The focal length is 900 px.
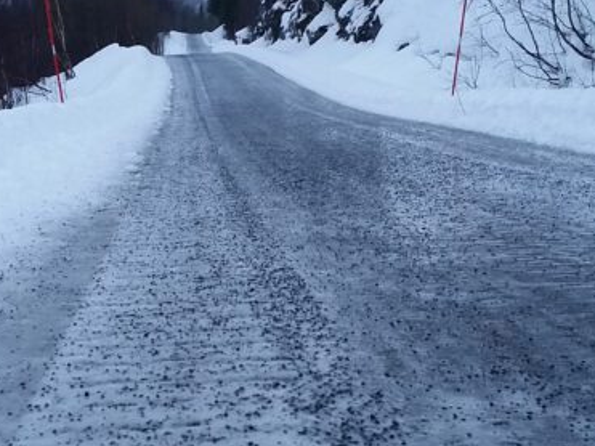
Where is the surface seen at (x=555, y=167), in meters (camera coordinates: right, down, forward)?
(2.94, -0.62, 10.65)

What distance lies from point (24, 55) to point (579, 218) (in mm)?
32501

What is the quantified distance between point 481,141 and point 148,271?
8.26 m

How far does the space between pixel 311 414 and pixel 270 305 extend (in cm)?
172

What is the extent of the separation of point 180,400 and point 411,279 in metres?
2.34

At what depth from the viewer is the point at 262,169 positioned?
38.4 ft

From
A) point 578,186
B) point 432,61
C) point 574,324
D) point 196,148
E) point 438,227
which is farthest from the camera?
point 432,61

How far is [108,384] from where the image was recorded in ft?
13.7

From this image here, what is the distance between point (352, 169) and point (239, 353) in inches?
274

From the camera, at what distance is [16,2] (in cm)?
4614

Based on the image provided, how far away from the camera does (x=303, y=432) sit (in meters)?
3.53

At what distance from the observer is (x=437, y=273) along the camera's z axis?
237 inches

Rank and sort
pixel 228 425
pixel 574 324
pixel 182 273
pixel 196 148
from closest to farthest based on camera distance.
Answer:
pixel 228 425, pixel 574 324, pixel 182 273, pixel 196 148

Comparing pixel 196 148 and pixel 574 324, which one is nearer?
pixel 574 324

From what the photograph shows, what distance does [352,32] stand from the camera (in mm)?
47738

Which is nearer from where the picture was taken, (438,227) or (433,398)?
(433,398)

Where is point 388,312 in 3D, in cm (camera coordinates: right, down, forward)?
(51, 51, 518)

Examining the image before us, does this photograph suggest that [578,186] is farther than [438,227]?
Yes

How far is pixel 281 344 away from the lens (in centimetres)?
465

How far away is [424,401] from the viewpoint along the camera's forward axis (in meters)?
3.85

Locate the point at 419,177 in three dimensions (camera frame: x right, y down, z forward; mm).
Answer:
(1354, -503, 10327)

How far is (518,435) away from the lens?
11.5 feet

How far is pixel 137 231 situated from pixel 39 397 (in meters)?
4.02
